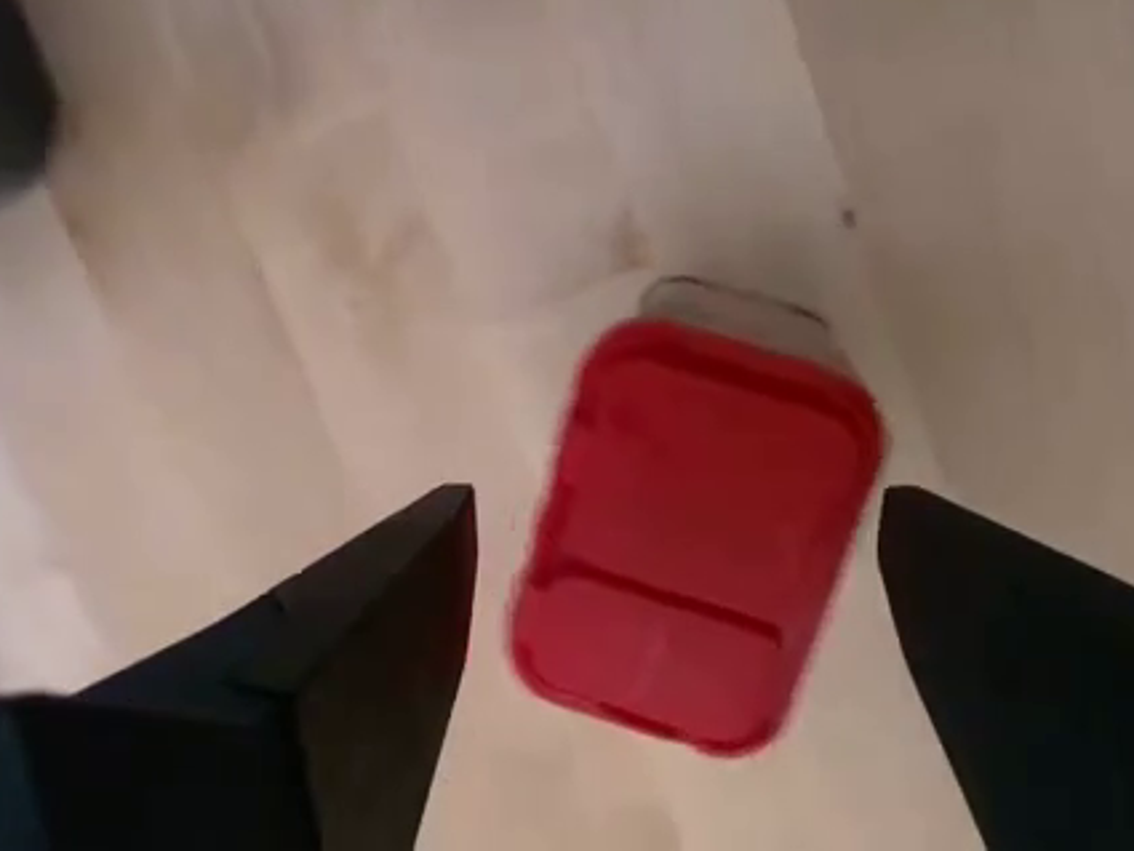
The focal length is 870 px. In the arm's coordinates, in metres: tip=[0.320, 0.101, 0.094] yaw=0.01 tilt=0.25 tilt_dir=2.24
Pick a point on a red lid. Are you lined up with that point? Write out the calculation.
Red lid: at (695, 540)
Where the gripper would land: (696, 490)
Offset right in the picture ≈ 0.000 m
Offset up in the picture ≈ -0.008 m
Picture right, in the arm's axes = (cos(yaw), sin(yaw)) = (cos(0.01), sin(0.01)) = (1.000, 0.010)
Picture up, in the arm's axes = (-sin(yaw), cos(yaw)) = (-0.010, 1.000)
Move = offset right · picture right + offset up · picture up = 0.000 · (1.000, 0.010) + (-0.008) · (-0.010, 1.000) = (0.000, -0.008) m
Target = tip + move = (0.320, 0.101) + (0.000, -0.008) = (0.320, 0.093) m
Distance to move = √(0.000² + (-0.008)²) = 0.008 m
Lined up (within 0.02 m)? 0.008 < 0.02, so yes
